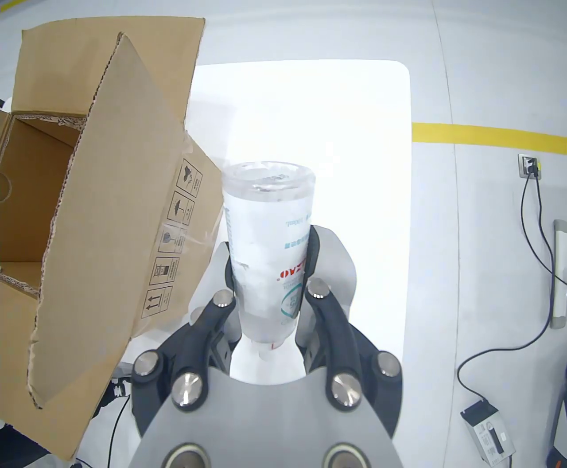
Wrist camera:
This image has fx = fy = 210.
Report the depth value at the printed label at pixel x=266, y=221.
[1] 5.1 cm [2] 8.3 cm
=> 2
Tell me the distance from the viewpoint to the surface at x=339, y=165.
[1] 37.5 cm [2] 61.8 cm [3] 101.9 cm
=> 1
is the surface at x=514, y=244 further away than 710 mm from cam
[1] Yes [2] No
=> 1
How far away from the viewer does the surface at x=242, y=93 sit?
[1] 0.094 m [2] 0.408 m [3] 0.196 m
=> 2
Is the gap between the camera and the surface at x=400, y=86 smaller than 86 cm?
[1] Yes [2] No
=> 1
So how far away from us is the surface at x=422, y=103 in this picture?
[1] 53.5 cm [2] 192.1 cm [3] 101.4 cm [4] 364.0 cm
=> 3
